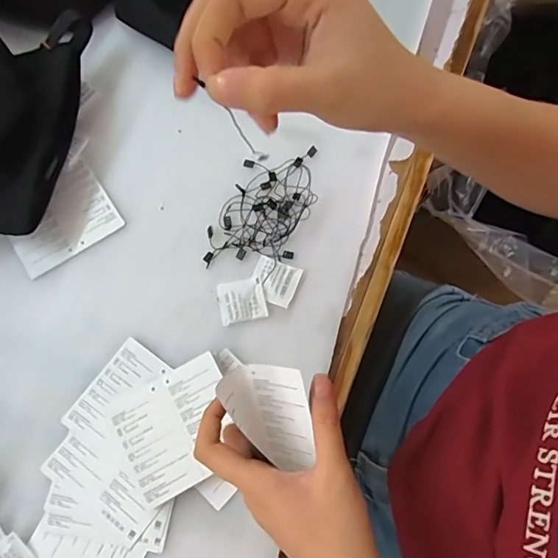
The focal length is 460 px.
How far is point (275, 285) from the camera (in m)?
0.418
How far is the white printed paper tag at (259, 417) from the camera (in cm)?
30.1
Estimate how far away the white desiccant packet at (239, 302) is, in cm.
41.6
